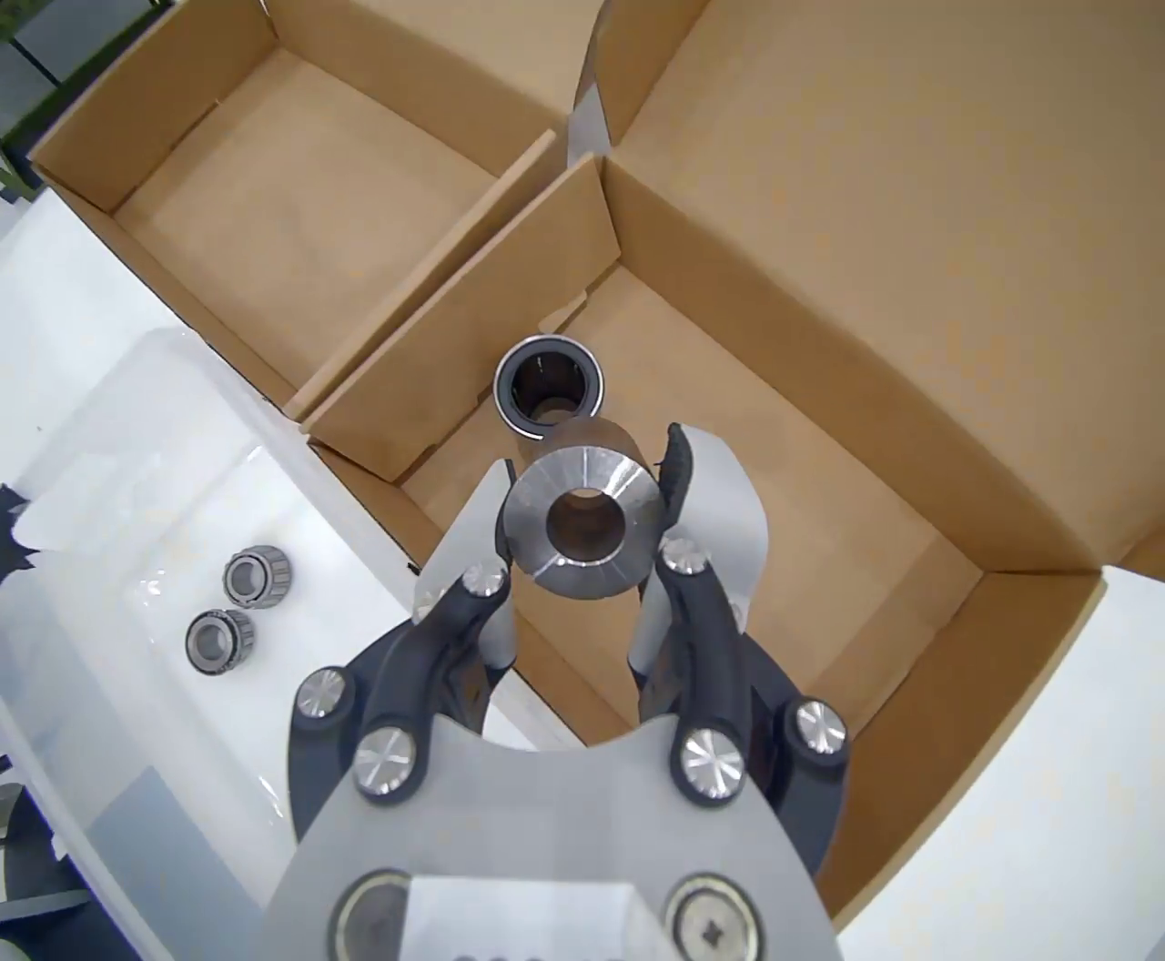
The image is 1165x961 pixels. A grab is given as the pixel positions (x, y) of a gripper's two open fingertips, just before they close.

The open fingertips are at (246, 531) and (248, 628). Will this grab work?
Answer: No

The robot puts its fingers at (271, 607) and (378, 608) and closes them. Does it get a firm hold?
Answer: No

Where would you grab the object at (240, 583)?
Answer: [[260, 529], [265, 625]]

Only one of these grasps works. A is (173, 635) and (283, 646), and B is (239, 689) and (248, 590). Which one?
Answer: A

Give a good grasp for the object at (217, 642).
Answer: [[171, 655], [285, 619]]

